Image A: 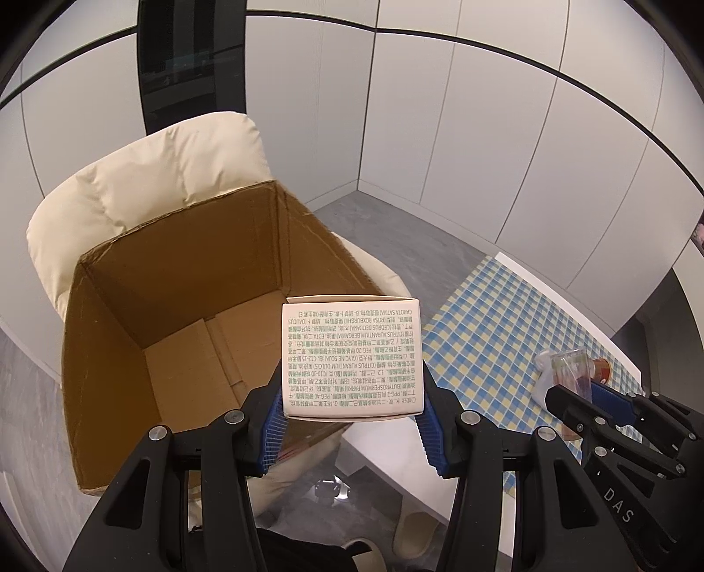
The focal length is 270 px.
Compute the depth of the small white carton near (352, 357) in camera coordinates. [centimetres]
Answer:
8.9
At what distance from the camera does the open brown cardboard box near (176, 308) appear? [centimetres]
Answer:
35.3
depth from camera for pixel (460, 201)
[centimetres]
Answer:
121.9
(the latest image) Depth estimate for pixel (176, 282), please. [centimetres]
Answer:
32.4
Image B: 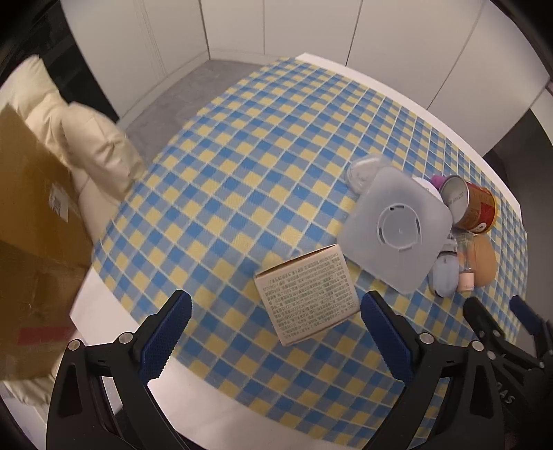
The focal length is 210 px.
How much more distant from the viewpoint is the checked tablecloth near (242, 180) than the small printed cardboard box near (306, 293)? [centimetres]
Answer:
8.1
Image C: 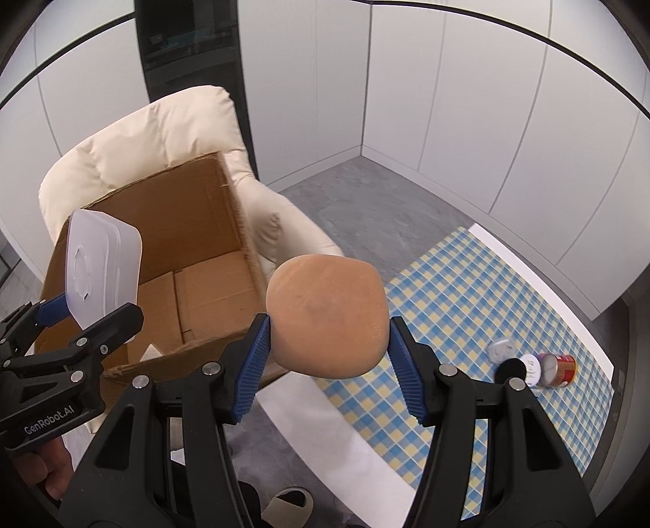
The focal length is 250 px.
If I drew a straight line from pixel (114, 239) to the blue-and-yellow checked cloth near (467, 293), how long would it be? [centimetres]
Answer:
44.6
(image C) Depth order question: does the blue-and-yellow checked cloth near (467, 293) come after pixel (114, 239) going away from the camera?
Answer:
Yep
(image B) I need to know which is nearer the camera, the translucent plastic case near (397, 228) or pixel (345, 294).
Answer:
pixel (345, 294)
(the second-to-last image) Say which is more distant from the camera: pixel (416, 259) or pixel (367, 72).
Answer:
pixel (367, 72)
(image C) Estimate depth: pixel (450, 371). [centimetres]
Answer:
6.9
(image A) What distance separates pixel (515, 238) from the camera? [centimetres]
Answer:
112.7
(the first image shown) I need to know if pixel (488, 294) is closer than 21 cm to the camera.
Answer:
Nope
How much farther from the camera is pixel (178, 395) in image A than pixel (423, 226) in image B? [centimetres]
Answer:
19.1
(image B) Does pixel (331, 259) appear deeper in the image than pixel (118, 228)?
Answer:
Nope
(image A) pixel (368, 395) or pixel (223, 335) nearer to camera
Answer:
pixel (368, 395)
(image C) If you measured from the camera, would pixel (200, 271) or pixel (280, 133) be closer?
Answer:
pixel (200, 271)
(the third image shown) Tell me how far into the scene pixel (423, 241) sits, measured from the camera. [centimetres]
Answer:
105.6
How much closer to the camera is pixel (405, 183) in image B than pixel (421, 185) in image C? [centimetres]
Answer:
118.1
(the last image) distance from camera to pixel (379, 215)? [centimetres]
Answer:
116.1
